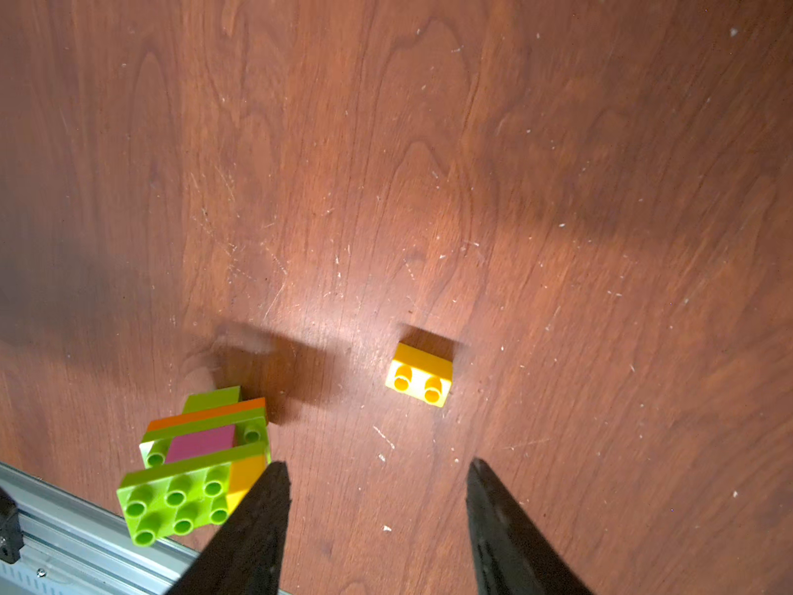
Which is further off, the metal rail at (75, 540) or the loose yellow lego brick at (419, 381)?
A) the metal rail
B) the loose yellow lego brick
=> A)
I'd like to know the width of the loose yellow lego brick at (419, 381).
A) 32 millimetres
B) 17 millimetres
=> A)
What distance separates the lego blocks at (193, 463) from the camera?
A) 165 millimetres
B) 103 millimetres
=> A)
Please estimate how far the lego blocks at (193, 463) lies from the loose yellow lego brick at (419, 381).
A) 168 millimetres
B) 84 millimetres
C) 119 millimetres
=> C)
